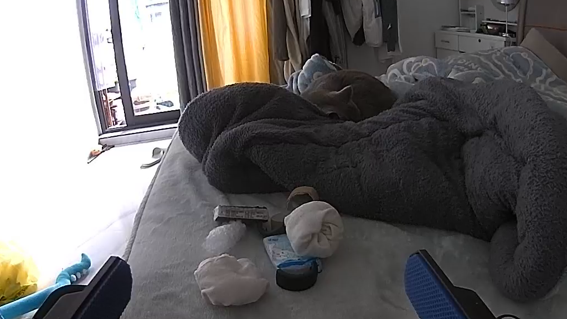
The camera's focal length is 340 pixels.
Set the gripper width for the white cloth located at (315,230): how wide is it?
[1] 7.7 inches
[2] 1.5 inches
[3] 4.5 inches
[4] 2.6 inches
[4]
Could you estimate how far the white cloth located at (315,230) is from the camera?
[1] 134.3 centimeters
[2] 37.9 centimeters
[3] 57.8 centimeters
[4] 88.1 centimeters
[2]
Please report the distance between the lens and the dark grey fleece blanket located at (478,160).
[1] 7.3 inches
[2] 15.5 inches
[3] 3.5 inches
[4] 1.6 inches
[2]
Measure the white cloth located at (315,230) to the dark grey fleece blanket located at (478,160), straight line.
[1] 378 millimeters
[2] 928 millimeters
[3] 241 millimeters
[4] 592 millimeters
[3]
